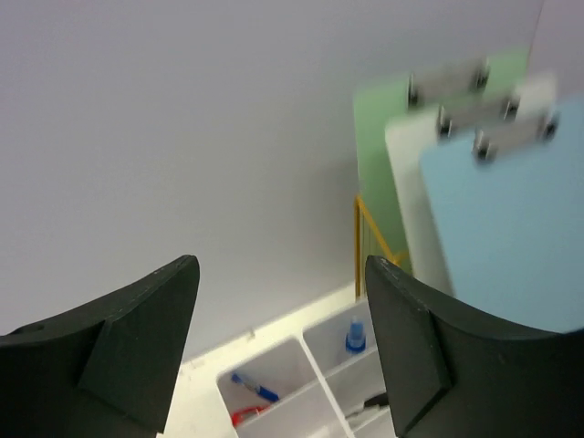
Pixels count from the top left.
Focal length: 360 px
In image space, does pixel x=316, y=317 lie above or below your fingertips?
Below
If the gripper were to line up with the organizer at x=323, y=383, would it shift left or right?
Right
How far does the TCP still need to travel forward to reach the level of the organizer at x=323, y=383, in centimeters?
2.9 centimeters
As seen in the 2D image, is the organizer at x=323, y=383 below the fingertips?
Yes
